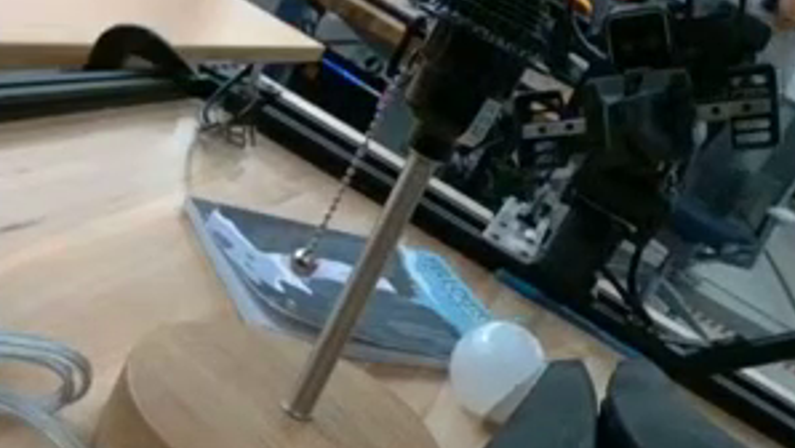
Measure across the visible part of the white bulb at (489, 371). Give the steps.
True size ≈ 5.8 cm
Opposite edges: (464, 403), (523, 328)
Size in the image = √((523 − 464)² + (403 − 328)²) = 95 px
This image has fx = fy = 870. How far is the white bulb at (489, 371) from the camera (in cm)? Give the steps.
Depth = focal length × true size / size in the image = 870 × 5.8 / 95 = 53.1 cm
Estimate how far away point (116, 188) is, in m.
0.536
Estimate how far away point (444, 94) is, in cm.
29.7
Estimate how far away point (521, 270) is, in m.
0.767
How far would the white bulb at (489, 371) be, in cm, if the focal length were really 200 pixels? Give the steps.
Depth = focal length × true size / size in the image = 200 × 5.8 / 95 = 12.2 cm
